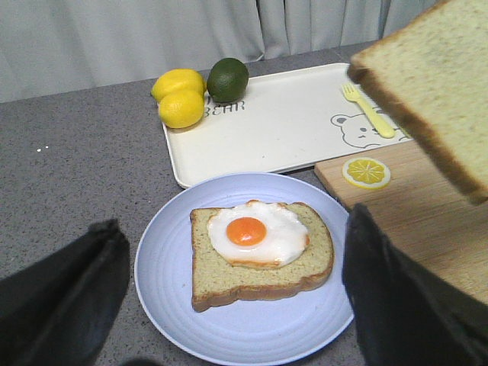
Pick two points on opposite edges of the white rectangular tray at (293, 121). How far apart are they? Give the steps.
Actual size: about 31.3 cm
Opposite edges: (167, 146), (356, 106)
Size in pixels = sqrt((356 - 167)^2 + (146 - 106)^2) = 193 px
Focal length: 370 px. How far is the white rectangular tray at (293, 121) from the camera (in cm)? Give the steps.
Depth = focal length * actual size / size in pixels = 370 * 31.3 / 193 = 60.0 cm
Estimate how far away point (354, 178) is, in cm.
45.6
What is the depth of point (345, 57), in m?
0.78
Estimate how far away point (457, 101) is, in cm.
21.5
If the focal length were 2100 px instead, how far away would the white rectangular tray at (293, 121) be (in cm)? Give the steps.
Depth = focal length * actual size / size in pixels = 2100 * 31.3 / 193 = 340.6 cm
